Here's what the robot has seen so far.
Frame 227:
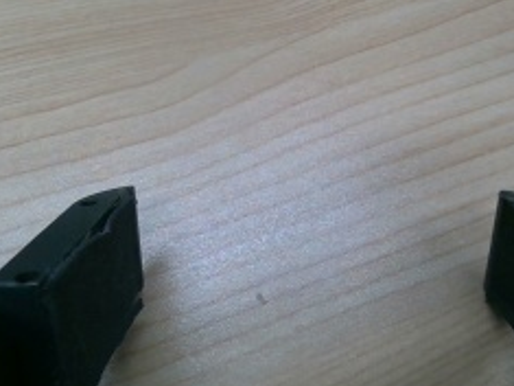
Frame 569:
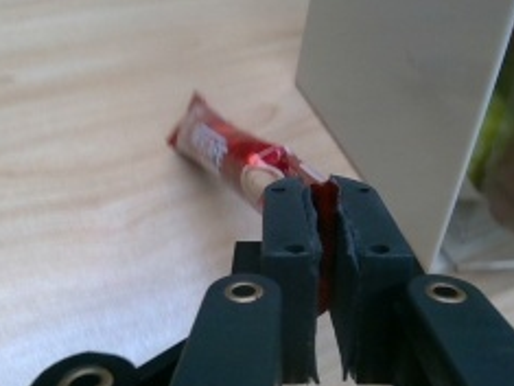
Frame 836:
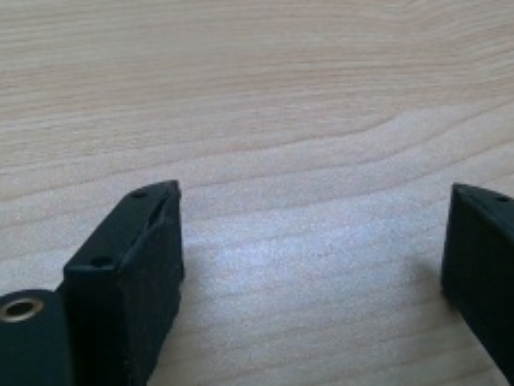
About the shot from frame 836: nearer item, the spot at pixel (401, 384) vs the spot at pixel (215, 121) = the spot at pixel (401, 384)
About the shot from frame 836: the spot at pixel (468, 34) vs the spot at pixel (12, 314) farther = the spot at pixel (468, 34)
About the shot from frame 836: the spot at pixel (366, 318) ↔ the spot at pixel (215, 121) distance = 2.5 inches
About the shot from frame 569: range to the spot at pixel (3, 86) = 9.1 inches
